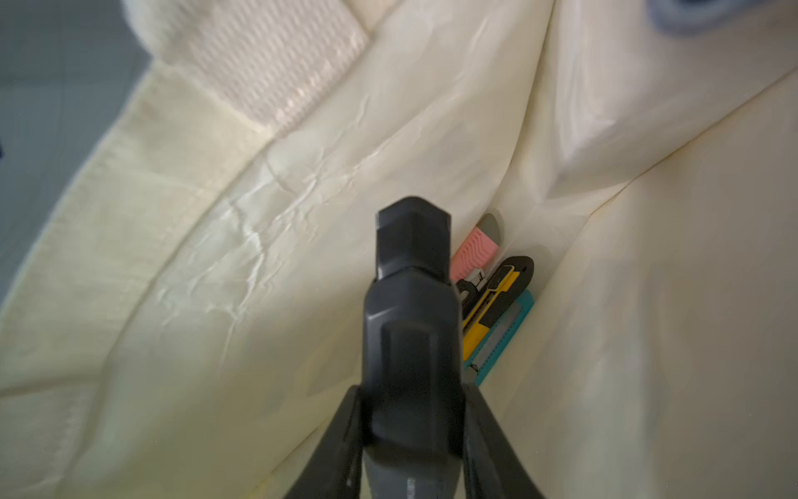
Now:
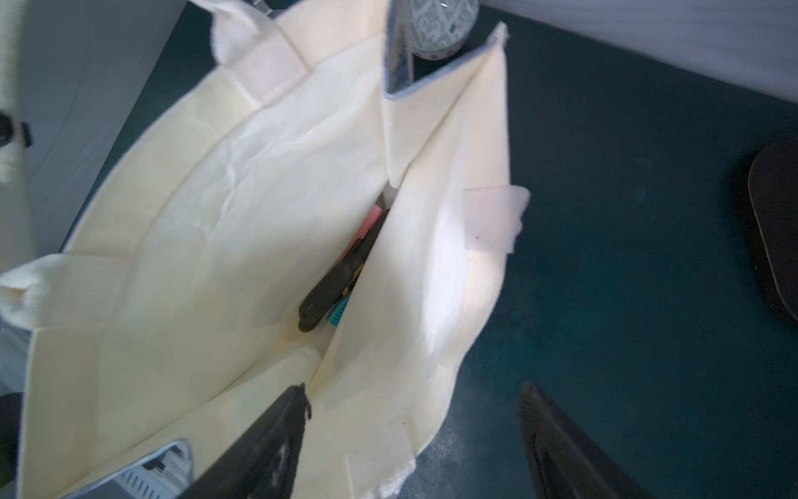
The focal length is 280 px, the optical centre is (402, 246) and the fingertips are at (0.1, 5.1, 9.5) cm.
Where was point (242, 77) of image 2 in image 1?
[216, 78]
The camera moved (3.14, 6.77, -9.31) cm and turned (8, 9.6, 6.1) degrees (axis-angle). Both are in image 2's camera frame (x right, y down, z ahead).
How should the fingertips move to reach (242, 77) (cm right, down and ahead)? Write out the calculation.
In image 1: (216, 78)
Lens distortion: small
Corrected for the turn = (216, 78) rotated by (-8, -9.6, -6.1) degrees = (140, 132)
Parallax in x = 140 − 242 = -102 px
Pixels from centre = 140 − 402 = -262 px
Depth = (focal length × move right − pixels from centre × move ahead) / parallax = (280 × 3.14 − (-262) × (-9.31)) / (-102) = (879.2 − 2439.22) / (-102) = -1560.02 / (-102) = 15.3 cm
Right of the camera ≈ -8.8 cm
Down from the camera ≈ -8.6 cm
From the fingertips = (right, down, depth) − fingertips = (-8.8, -8.6, 15.3) − (0.1, 5.1, 9.5) = (-8.9, -13.7, 5.8) cm
Would the fingertips close on that exact spot? no
